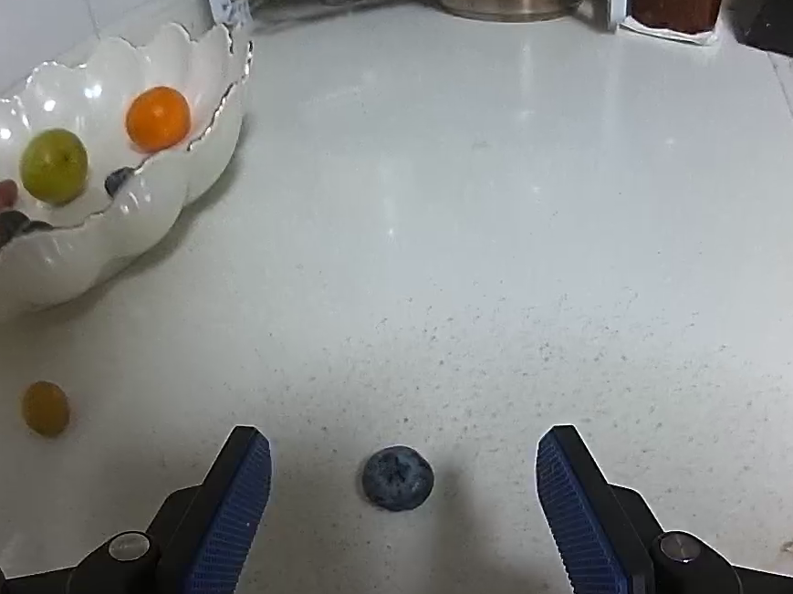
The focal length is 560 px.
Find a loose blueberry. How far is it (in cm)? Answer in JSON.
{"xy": [399, 479], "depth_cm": 16.7}
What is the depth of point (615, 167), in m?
0.293
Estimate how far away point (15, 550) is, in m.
0.164
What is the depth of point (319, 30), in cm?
49.8
